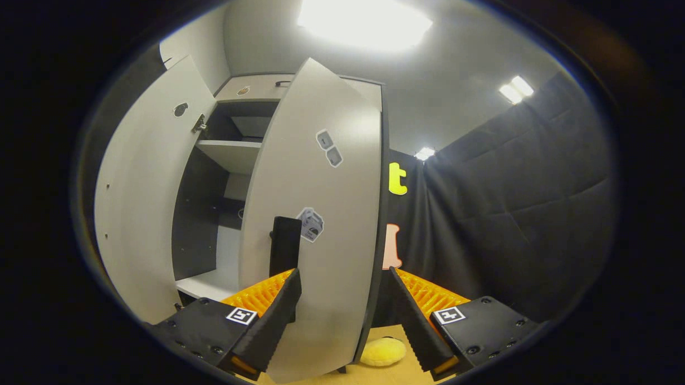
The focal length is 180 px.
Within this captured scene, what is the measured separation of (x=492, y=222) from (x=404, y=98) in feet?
4.47

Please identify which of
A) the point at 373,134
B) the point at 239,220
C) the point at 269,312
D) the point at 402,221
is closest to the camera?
the point at 269,312

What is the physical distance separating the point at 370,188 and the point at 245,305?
294 millimetres

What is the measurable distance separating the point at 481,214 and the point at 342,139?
0.78 meters

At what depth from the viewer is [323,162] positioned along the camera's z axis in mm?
266

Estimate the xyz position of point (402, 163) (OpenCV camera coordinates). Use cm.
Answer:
(41.3, -22.8, 115.7)

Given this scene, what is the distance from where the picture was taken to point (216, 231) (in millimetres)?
515

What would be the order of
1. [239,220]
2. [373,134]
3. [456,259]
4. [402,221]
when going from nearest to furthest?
[373,134]
[239,220]
[456,259]
[402,221]

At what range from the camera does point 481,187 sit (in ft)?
2.22

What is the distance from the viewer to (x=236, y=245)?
53.2 cm

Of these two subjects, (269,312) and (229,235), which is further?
(229,235)

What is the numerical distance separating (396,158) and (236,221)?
1039 mm

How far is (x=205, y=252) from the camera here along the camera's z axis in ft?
1.44

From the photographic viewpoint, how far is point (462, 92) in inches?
42.90

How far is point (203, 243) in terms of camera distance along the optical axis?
0.43m

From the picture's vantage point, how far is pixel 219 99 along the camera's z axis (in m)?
0.35

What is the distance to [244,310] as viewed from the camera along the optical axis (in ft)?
0.21

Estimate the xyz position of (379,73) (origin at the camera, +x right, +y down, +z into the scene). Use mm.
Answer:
(295, -1101, 1119)

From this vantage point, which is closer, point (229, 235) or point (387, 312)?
point (229, 235)

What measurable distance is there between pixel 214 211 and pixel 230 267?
23.9 centimetres

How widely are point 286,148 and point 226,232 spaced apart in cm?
51.7

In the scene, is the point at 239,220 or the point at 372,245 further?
the point at 239,220

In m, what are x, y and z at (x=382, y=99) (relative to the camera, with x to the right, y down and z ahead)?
(0.109, -0.291, 0.424)
